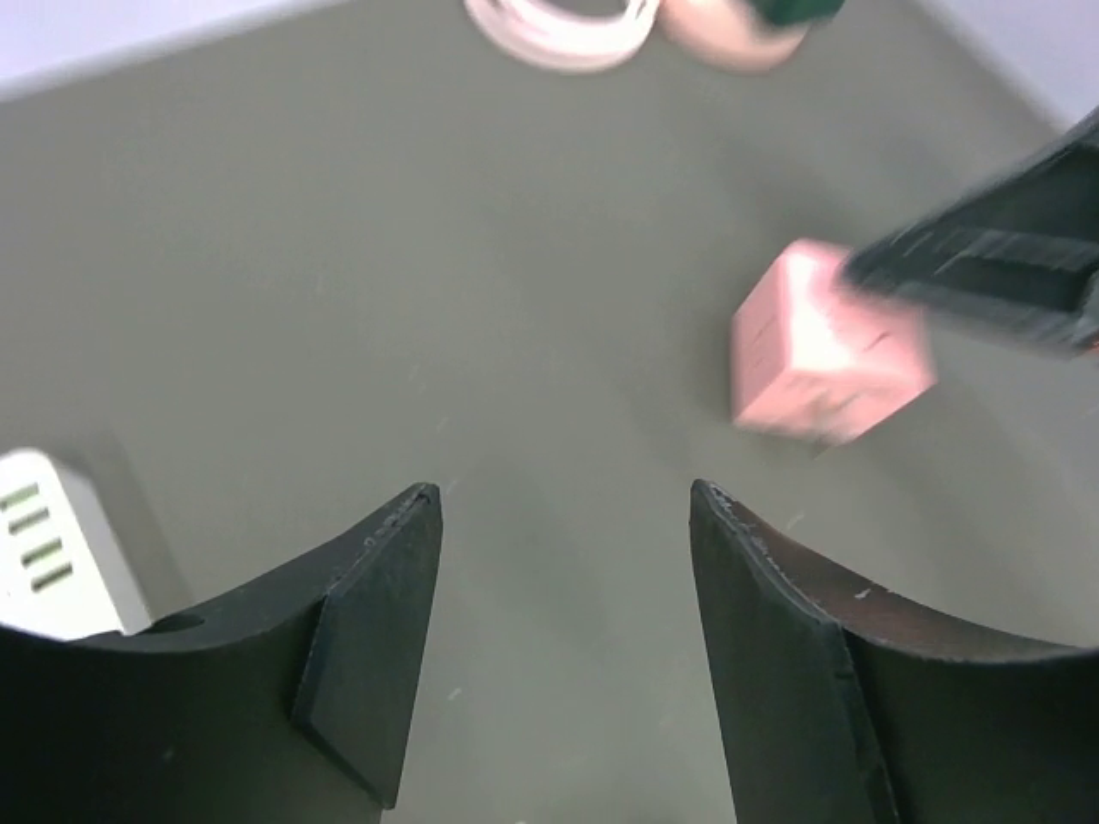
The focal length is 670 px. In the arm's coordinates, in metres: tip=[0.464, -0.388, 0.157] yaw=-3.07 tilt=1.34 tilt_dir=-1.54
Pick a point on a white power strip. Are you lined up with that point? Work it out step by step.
White power strip: at (71, 587)
Spot straight below the gripper: (510, 608)
Gap right in the image ≈ -0.147 m
Gap up in the image ≈ -0.006 m, ignoring height (the point only appears above the landing spot because of the viewpoint)
Image right, in the arm's axes = (cos(yaw), sin(yaw)) = (cos(-3.07), sin(-3.07)) = (-0.997, -0.072)
Image up, in the arm's axes = (-sin(yaw), cos(yaw)) = (0.072, -0.997)
Move = gap right · image right + gap up · image up = -0.147 · (-0.997, -0.072) + (-0.006) · (0.072, -0.997) = (0.146, 0.017) m
Goal = tip + move = (0.464, -0.388) + (0.146, 0.017) = (0.610, -0.371) m
Length of the move = √(0.146² + 0.017²) = 0.147 m
Lined up (within 0.02 m)? 0.147 ≥ 0.02, so no
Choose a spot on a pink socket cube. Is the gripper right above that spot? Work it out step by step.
Pink socket cube: at (830, 359)
Spot straight below the gripper: (510, 608)
Gap right in the image ≈ 0.120 m
Gap up in the image ≈ 0.090 m
Image right, in the arm's axes = (cos(yaw), sin(yaw)) = (cos(-3.07), sin(-3.07)) = (-0.997, -0.072)
Image up, in the arm's axes = (-sin(yaw), cos(yaw)) = (0.072, -0.997)
Move = gap right · image right + gap up · image up = 0.120 · (-0.997, -0.072) + 0.090 · (0.072, -0.997) = (-0.113, -0.098) m
Goal = tip + move = (0.464, -0.388) + (-0.113, -0.098) = (0.351, -0.486) m
Length of the move = √((-0.113)² + (-0.098)²) = 0.150 m
Lined up (within 0.02 m)? 0.150 ≥ 0.02, so no
